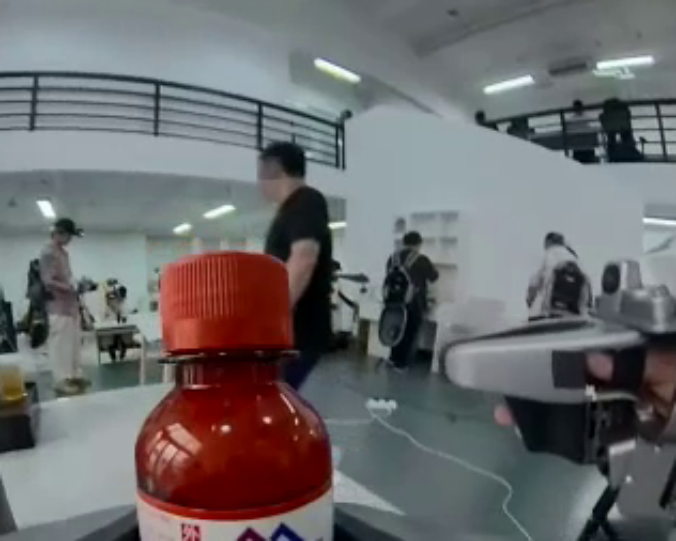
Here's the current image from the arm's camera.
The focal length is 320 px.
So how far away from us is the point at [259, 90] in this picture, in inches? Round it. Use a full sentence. The distance between the lens and the point at [259, 90] is 194 inches.
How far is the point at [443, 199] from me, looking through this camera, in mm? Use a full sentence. The distance from the camera to the point at [443, 199] is 4436 millimeters.
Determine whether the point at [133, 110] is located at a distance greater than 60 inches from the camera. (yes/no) yes
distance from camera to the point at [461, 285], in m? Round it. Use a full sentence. The estimated depth of the point at [461, 285] from the camera is 4.14 meters.
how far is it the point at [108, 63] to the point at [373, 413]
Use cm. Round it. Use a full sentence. The point at [108, 63] and the point at [373, 413] sit about 512 centimeters from each other.
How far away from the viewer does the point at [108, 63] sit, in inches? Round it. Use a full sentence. The point at [108, 63] lies at roughly 130 inches from the camera.
